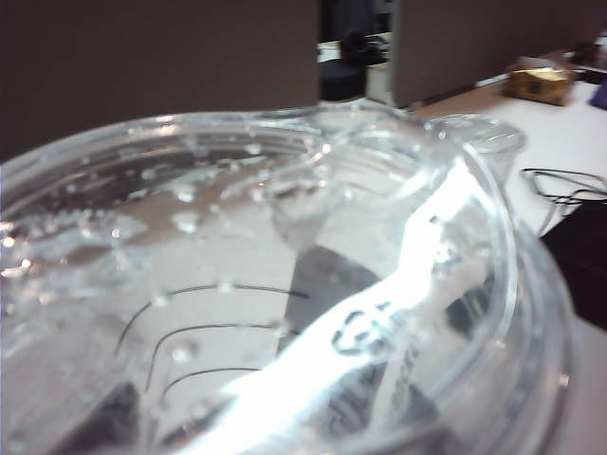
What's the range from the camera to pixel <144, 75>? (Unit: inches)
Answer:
approximately 20.3 inches
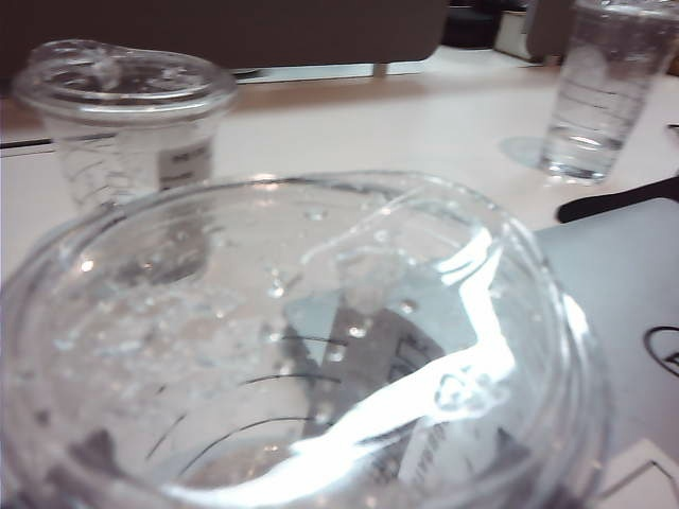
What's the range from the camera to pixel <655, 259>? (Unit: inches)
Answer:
approximately 12.2 inches
